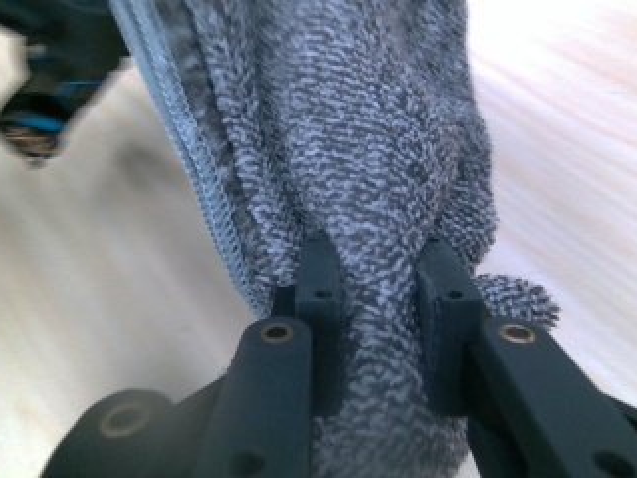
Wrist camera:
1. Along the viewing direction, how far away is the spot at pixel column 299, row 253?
96 millimetres
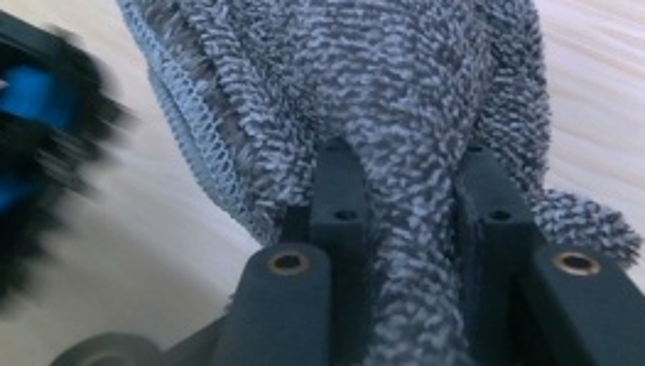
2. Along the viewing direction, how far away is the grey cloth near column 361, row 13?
106 millimetres
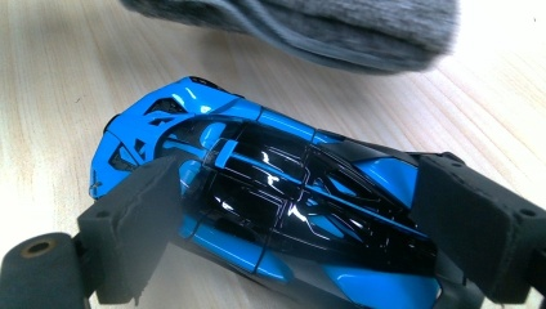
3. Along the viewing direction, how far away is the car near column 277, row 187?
99 millimetres
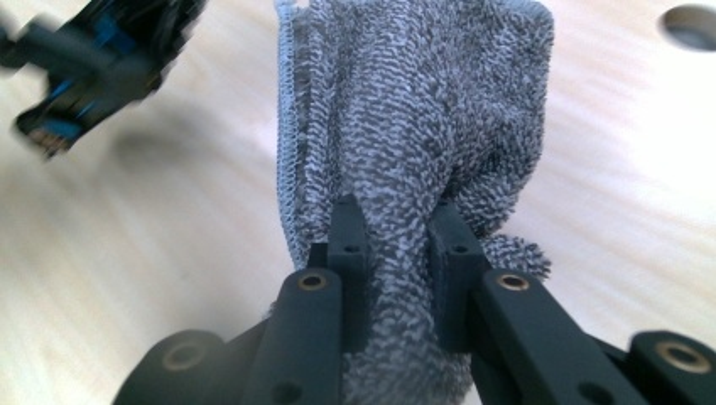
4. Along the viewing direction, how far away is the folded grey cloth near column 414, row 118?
97 millimetres
